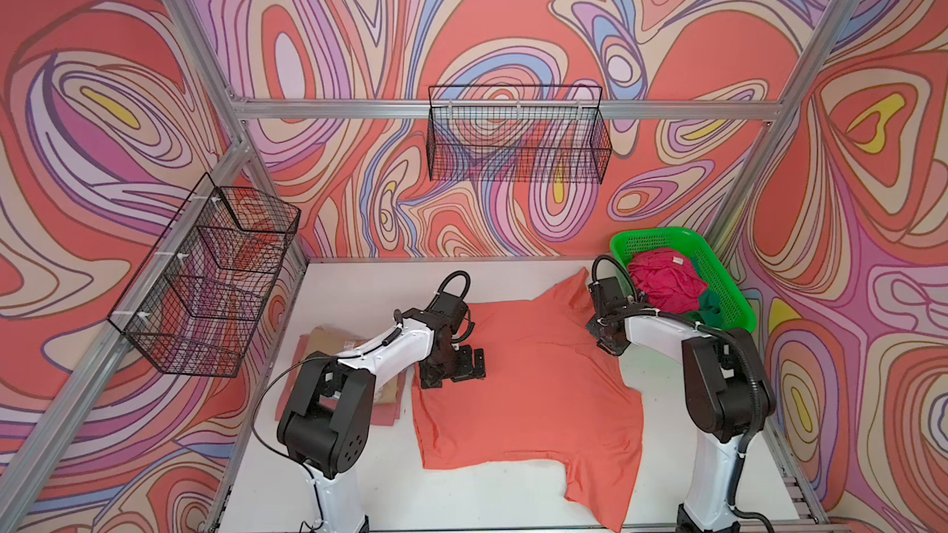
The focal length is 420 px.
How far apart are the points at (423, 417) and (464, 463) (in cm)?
13.7
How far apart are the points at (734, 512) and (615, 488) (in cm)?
24.3
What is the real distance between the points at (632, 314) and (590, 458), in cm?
32.5
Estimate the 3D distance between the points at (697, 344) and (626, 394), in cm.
41.9
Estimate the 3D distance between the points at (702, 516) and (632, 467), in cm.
21.2
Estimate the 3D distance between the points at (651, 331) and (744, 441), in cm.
20.2
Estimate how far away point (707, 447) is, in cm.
58.8
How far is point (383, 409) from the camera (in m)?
0.91
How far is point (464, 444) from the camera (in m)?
0.88
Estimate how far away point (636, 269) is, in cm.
111.8
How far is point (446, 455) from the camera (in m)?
0.86
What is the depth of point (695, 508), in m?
0.65
